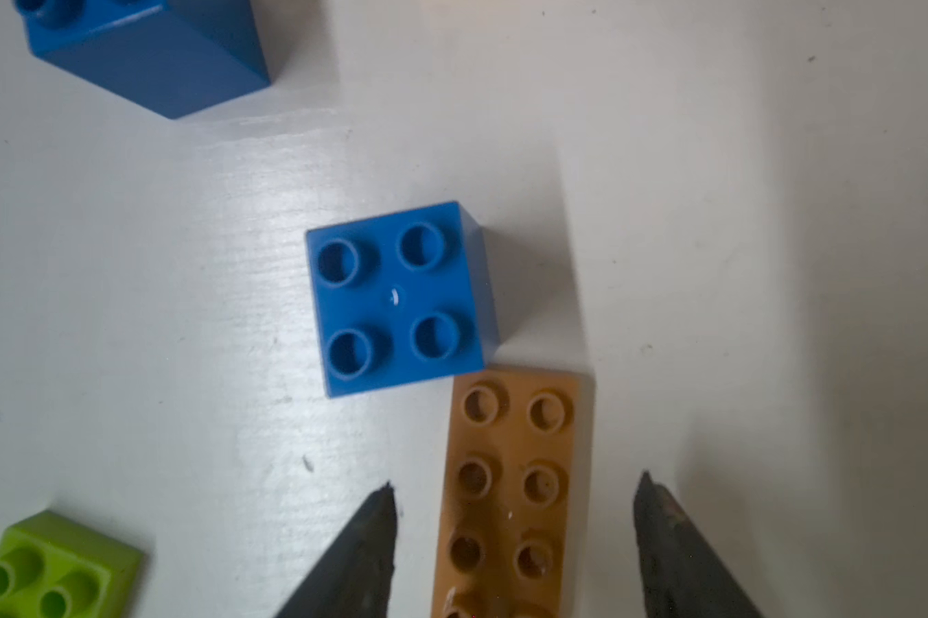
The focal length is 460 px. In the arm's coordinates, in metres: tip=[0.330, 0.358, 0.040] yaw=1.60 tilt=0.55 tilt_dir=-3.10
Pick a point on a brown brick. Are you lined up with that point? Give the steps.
Brown brick: pixel (506, 564)
Going straight down, the gripper lands at: (505, 489)
Gap right in the picture ≈ 0.000 m
Gap up in the picture ≈ -0.016 m
Picture right, in the arm's axes = (cos(yaw), sin(yaw)) = (cos(1.60), sin(1.60)) = (-0.029, 1.000)
Picture up, in the arm's axes = (-sin(yaw), cos(yaw)) = (-1.000, -0.029)
Move = gap right * picture right + gap up * picture up = 0.000 * (-0.029, 1.000) + (-0.016) * (-1.000, -0.029) = (0.016, 0.000) m
Goal = tip + move = (0.330, 0.358) + (0.016, 0.000) = (0.346, 0.358) m
Distance to move = sqrt(0.016^2 + 0.000^2) = 0.016 m
Lined up (within 0.02 m)? 0.016 < 0.02, so yes
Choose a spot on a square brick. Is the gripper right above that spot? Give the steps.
Square brick: pixel (399, 298)
Going straight down, the gripper lands at: (505, 489)
Gap right in the picture ≈ -0.022 m
Gap up in the picture ≈ 0.043 m
Picture right, in the arm's axes = (cos(yaw), sin(yaw)) = (cos(1.60), sin(1.60)) = (-0.029, 1.000)
Picture up, in the arm's axes = (-sin(yaw), cos(yaw)) = (-1.000, -0.029)
Move = gap right * picture right + gap up * picture up = -0.022 * (-0.029, 1.000) + 0.043 * (-1.000, -0.029) = (-0.042, -0.023) m
Goal = tip + move = (0.330, 0.358) + (-0.042, -0.023) = (0.288, 0.335) m
Distance to move = sqrt((-0.042)^2 + (-0.023)^2) = 0.048 m
Lined up (within 0.02 m)? 0.048 >= 0.02, so no
